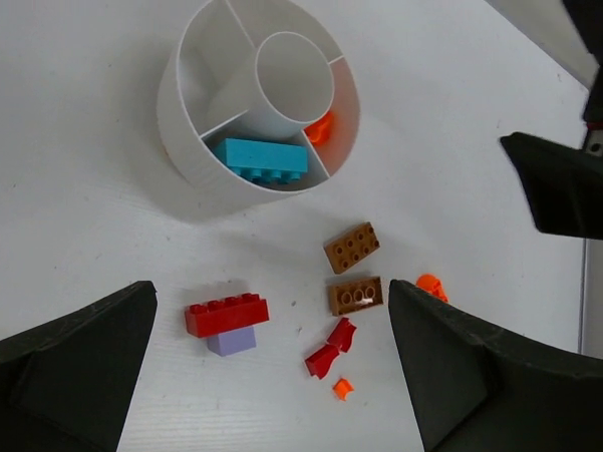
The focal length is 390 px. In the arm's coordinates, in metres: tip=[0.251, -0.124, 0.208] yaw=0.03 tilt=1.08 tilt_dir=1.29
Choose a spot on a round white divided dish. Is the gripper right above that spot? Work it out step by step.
Round white divided dish: pixel (263, 45)
Where the gripper would land: (157, 289)
Offset right in the image ≈ 0.037 m
Offset up in the image ≈ 0.156 m
Image right, in the arm's axes = (cos(yaw), sin(yaw)) = (cos(0.03), sin(0.03)) = (1.000, 0.030)
Image up, in the arm's axes = (-sin(yaw), cos(yaw)) = (-0.030, 1.000)
Move = offset right * image right + offset up * image up = 0.037 * (1.000, 0.030) + 0.156 * (-0.030, 1.000) = (0.032, 0.157) m
New position = tip + move = (0.251, -0.124) + (0.032, 0.157) = (0.283, 0.033) m
Distance to move = sqrt(0.032^2 + 0.157^2) = 0.160 m
Lined up (within 0.02 m)? 0.160 >= 0.02, so no
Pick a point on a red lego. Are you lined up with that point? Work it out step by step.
Red lego: pixel (218, 316)
Where the gripper would land: (157, 289)
Offset right in the image ≈ 0.042 m
Offset up in the image ≈ -0.021 m
Image right, in the arm's axes = (cos(yaw), sin(yaw)) = (cos(0.03), sin(0.03)) = (1.000, 0.030)
Image up, in the arm's axes = (-sin(yaw), cos(yaw)) = (-0.030, 1.000)
Move = offset right * image right + offset up * image up = 0.042 * (1.000, 0.030) + (-0.021) * (-0.030, 1.000) = (0.043, -0.020) m
New position = tip + move = (0.251, -0.124) + (0.043, -0.020) = (0.294, -0.144) m
Distance to move = sqrt(0.043^2 + (-0.020)^2) = 0.047 m
Lined up (within 0.02 m)? 0.047 >= 0.02, so no
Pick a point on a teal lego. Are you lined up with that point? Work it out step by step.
Teal lego: pixel (265, 162)
Where the gripper would land: (157, 289)
Offset right in the image ≈ 0.053 m
Offset up in the image ≈ 0.088 m
Image right, in the arm's axes = (cos(yaw), sin(yaw)) = (cos(0.03), sin(0.03)) = (1.000, 0.030)
Image up, in the arm's axes = (-sin(yaw), cos(yaw)) = (-0.030, 1.000)
Move = offset right * image right + offset up * image up = 0.053 * (1.000, 0.030) + 0.088 * (-0.030, 1.000) = (0.050, 0.090) m
New position = tip + move = (0.251, -0.124) + (0.050, 0.090) = (0.301, -0.034) m
Distance to move = sqrt(0.050^2 + 0.090^2) = 0.103 m
Lined up (within 0.02 m)? 0.103 >= 0.02, so no
